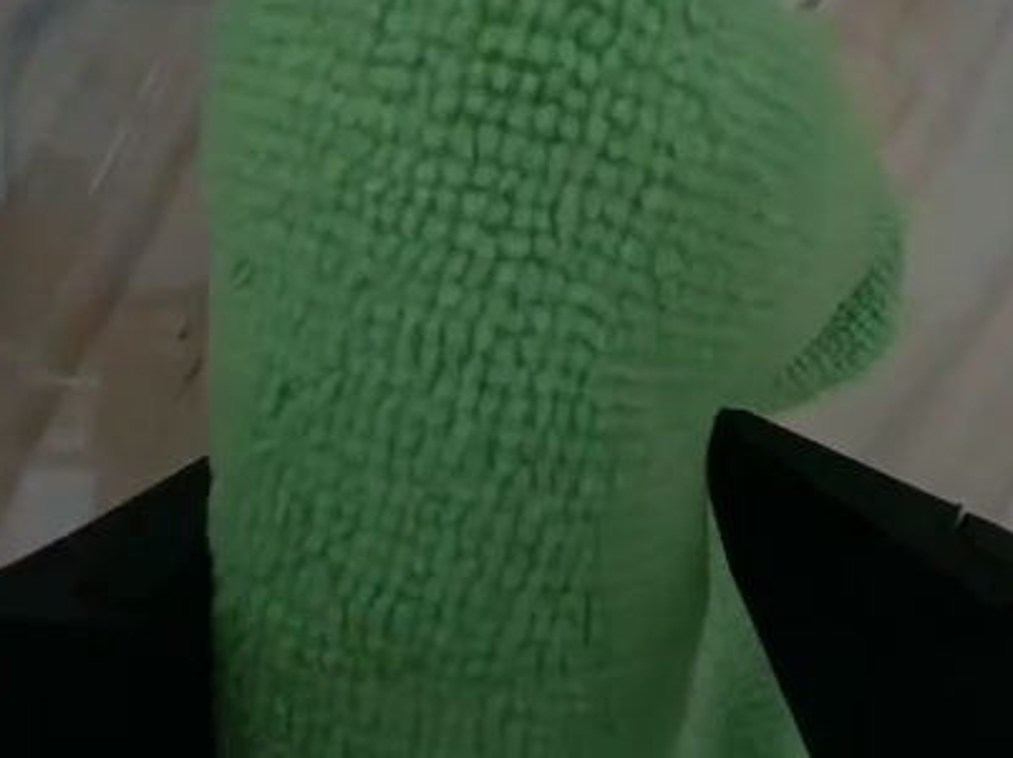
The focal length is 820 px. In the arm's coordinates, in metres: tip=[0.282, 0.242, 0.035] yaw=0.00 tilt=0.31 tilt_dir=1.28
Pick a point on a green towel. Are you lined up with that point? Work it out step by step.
Green towel: pixel (555, 225)
Where the gripper would land: (532, 454)
Gap right in the image ≈ -0.004 m
Gap up in the image ≈ 0.028 m
Image right, in the arm's axes = (cos(yaw), sin(yaw)) = (cos(0.00), sin(0.00)) = (1.000, 0.000)
Image up, in the arm's axes = (-sin(yaw), cos(yaw)) = (0.000, 1.000)
Move = gap right × image right + gap up × image up = -0.004 × (1.000, 0.000) + 0.028 × (0.000, 1.000) = (-0.004, 0.028) m
New position = tip + move = (0.282, 0.242) + (-0.004, 0.028) = (0.278, 0.270) m
Length of the move = √((-0.004)² + 0.028²) = 0.028 m
Lined up (within 0.02 m)? 0.028 ≥ 0.02, so no
